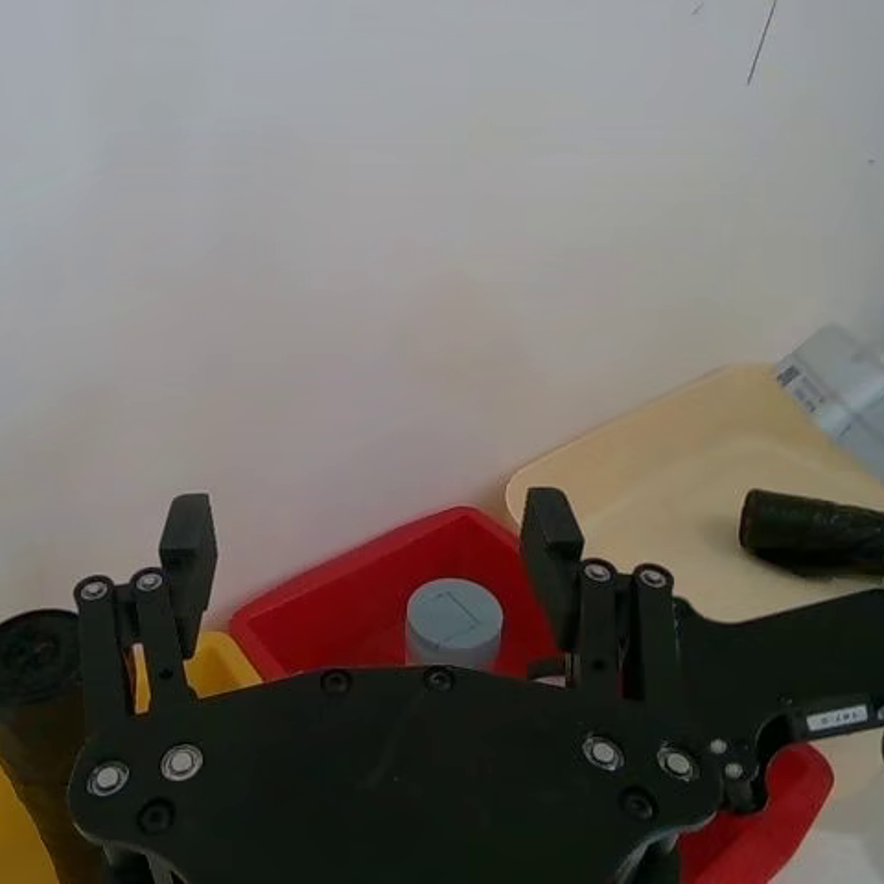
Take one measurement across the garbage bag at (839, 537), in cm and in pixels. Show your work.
Physical span: about 4.8 cm
Opposite edges: (833, 573), (845, 504)
Span in pixels = sqrt((845 - 833)^2 + (573 - 504)^2) = 70 px
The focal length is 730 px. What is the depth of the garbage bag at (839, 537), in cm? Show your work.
Depth = focal length * physical span / span in pixels = 730 * 4.8 / 70 = 50.1 cm
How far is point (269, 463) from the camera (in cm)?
38.4
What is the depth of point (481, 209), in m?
0.39
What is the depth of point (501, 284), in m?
0.42
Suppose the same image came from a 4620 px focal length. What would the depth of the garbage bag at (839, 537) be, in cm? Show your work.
Depth = focal length * physical span / span in pixels = 4620 * 4.8 / 70 = 316.8 cm
